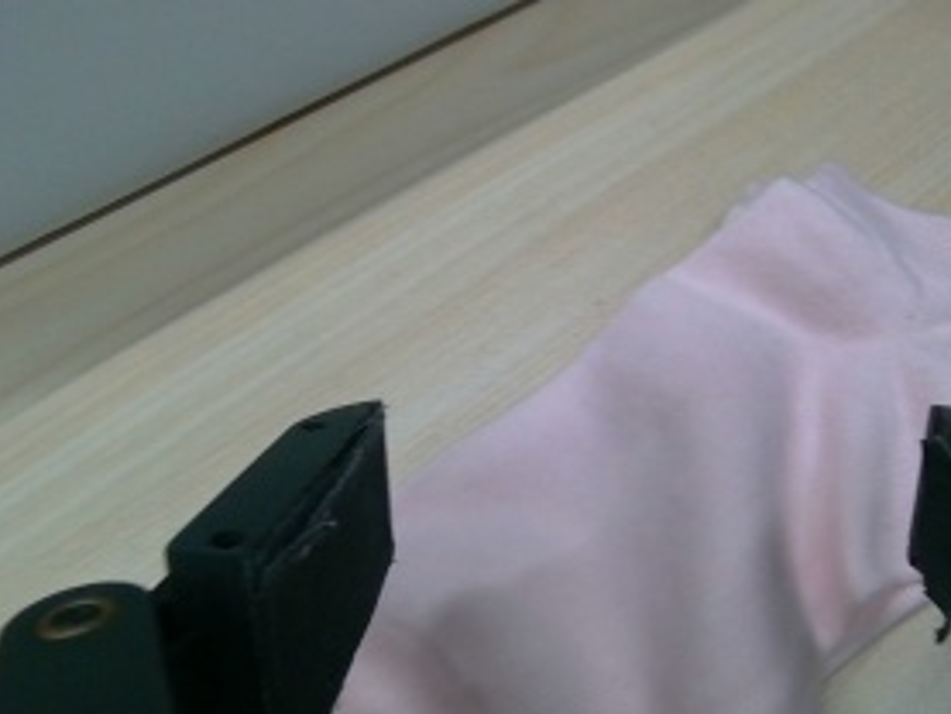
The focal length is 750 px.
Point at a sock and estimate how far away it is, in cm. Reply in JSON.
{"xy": [750, 516], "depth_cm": 14.2}
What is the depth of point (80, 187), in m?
0.171
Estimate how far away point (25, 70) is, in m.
0.147
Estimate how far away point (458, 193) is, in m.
0.185
